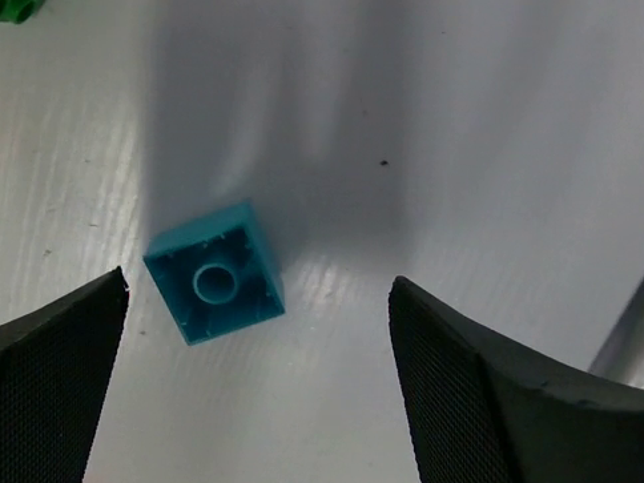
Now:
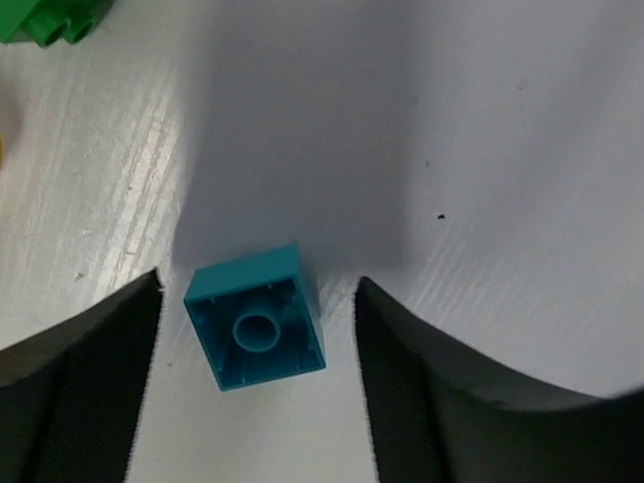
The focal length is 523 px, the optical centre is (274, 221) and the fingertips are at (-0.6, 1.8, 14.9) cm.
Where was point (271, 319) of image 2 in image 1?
[229, 270]
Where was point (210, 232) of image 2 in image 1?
[168, 197]
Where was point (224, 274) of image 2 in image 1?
[182, 233]
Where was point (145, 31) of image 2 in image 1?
[87, 7]
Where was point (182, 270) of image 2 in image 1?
[145, 237]
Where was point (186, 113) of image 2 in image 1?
[135, 83]
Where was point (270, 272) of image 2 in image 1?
[224, 225]
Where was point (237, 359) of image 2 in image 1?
[202, 313]
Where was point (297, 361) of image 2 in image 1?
[257, 309]
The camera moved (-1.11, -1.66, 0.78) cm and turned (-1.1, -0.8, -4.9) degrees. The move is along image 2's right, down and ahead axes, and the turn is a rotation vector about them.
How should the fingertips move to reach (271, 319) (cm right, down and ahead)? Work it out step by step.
Same point in image 1: (229, 270)
Lens distortion: small
Without the rotation = (229, 270) rotated by (1.1, 0.8, 4.9) degrees = (233, 256)
Parallax in y = 256 - 319 = -63 px
Pixels from centre = 256 - 221 = 35 px
Depth = (focal length × move down - pixels from centre × move ahead) / parallax = (523 × (-1.66) - 35 × 0.78) / (-63) = (-868.18 - 27.3) / (-63) = -895.48 / (-63) = 14.2 cm
Right of the camera = (x - centre x) × depth / focal length = (271 - 274) × 14.2 / 523 = -0.1 cm
Down from the camera = (y - centre y) × depth / focal length = (319 - 221) × 14.2 / 523 = 2.7 cm
From the fingertips = (right, down, depth) - fingertips = (-0.1, 2.7, 14.2) - (-0.6, 1.8, 14.9) = (0.5, 0.9, -0.7) cm
If I closed now, would that point be between the fingertips? yes
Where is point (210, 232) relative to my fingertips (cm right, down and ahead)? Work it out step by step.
Same point in image 1: (168, 197)
Lens distortion: small
Without the rotation = (168, 197) rotated by (1.1, 0.8, 4.9) degrees = (178, 178)
Parallax in y = 178 - 232 = -54 px
Pixels from centre = 178 - 221 = -43 px
Depth = (focal length × move down - pixels from centre × move ahead) / parallax = (523 × (-1.66) - (-43) × 0.78) / (-54) = (-868.18 - (-33.54)) / (-54) = -834.64 / (-54) = 15.5 cm
Right of the camera = (x - centre x) × depth / focal length = (210 - 274) × 15.5 / 523 = -1.9 cm
Down from the camera = (y - centre y) × depth / focal length = (232 - 221) × 15.5 / 523 = 0.3 cm
From the fingertips = (right, down, depth) - fingertips = (-1.9, 0.3, 15.5) - (-0.6, 1.8, 14.9) = (-1.3, -1.5, 0.6) cm
If I closed now, would that point be between the fingertips? maybe
